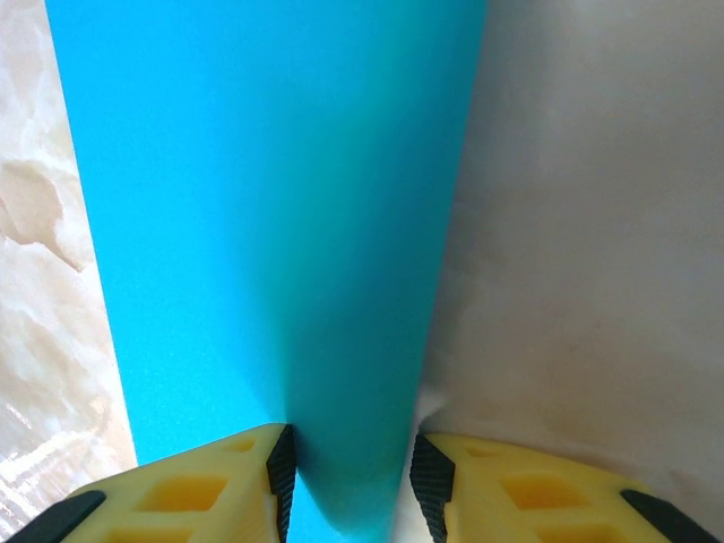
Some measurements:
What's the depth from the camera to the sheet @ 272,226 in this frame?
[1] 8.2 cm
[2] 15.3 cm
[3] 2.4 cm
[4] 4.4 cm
1
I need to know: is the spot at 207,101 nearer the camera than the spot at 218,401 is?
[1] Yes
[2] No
1
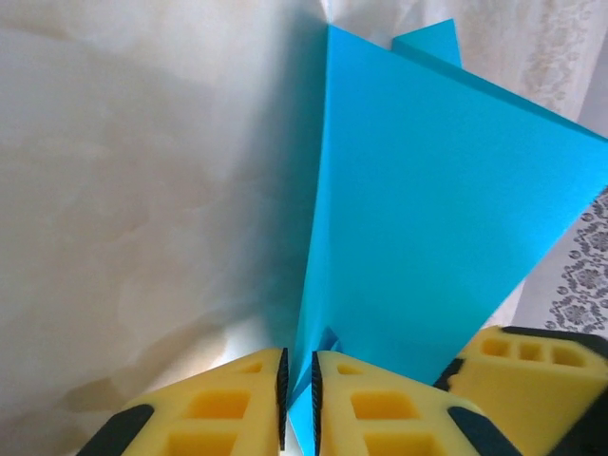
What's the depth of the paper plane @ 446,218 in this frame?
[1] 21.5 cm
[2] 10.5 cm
2
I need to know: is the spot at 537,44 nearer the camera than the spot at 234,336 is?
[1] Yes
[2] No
2
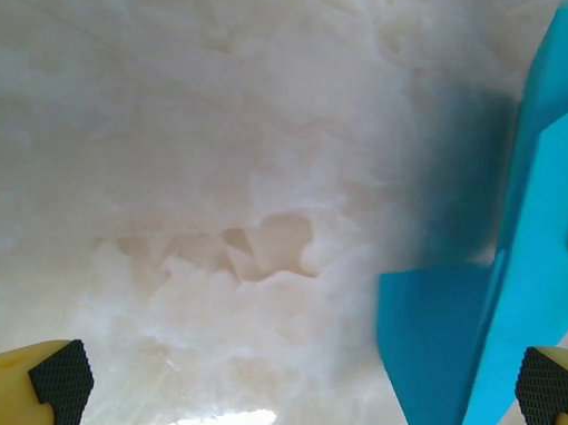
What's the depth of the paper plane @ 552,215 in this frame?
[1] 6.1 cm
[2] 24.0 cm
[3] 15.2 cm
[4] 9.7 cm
3
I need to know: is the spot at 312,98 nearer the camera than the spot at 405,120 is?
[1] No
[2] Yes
2
